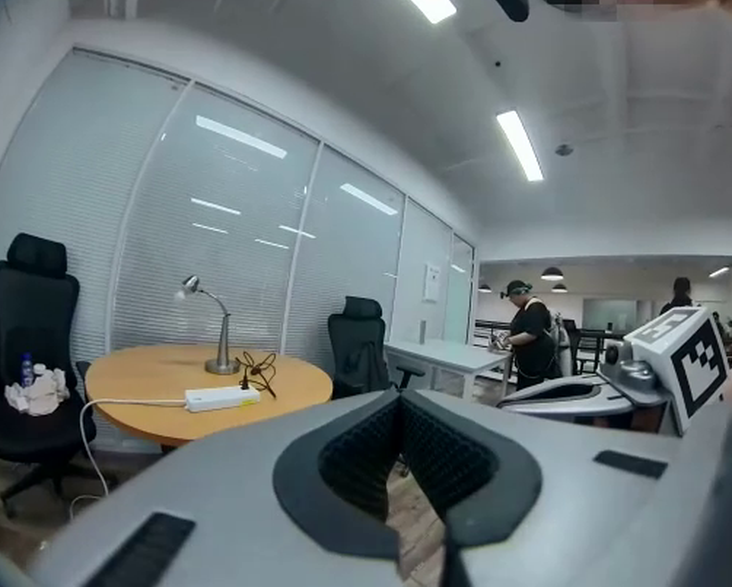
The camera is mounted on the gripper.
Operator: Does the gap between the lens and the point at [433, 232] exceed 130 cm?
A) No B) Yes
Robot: B)
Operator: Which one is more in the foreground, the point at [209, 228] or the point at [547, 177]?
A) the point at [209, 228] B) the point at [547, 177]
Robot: A)
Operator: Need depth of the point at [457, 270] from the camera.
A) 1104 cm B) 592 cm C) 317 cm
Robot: C)
